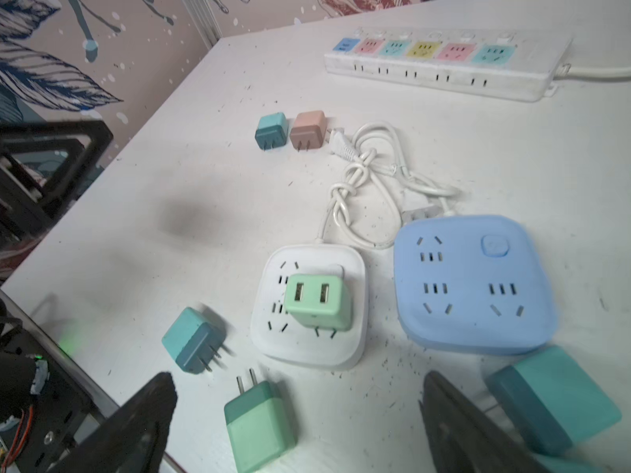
In this image, the closer of the white socket block near (349,352) and the blue socket block near (470,287) to the gripper's fingertips is the white socket block.
Going from the white socket block near (349,352) to the plug near (317,302) in camera left/right, up/down and forward/back terms: 0.025 meters left, 0.040 meters up and 0.022 meters back.
